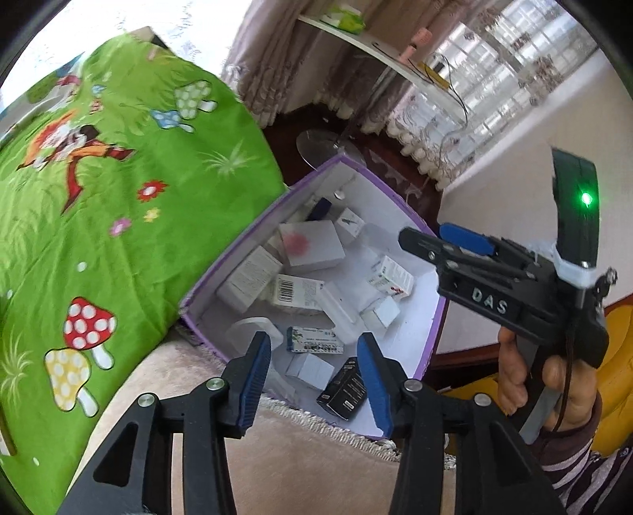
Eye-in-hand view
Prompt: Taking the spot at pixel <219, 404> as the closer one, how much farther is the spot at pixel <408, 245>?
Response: 10.4 cm.

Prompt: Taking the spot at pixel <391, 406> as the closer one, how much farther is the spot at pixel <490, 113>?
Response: 79.7 cm.

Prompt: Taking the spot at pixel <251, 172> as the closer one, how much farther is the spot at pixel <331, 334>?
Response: 6.1 cm.

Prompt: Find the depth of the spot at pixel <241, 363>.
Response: 9.0 cm.

